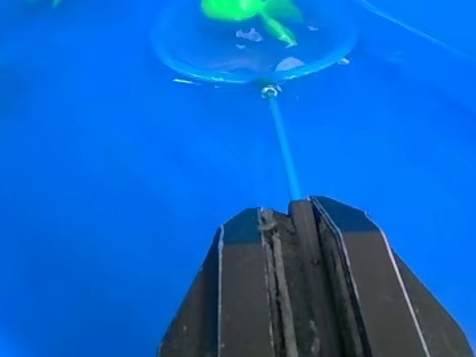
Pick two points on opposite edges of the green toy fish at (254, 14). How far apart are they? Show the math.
Real span: about 3.2 cm
Edge pixels: (213, 19), (298, 10)
Apparent span = sqrt((298 - 213)^2 + (19 - 10)^2) = 85 px
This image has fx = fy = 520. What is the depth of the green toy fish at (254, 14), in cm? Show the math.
Distance from the camera = focal length * real span / apparent span = 520 * 3.2 / 85 = 19.6 cm
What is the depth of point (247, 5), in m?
0.196
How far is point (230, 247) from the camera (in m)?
0.073
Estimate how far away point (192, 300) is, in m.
0.066
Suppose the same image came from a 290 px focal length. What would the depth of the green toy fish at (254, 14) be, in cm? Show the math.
Distance from the camera = focal length * real span / apparent span = 290 * 3.2 / 85 = 10.9 cm
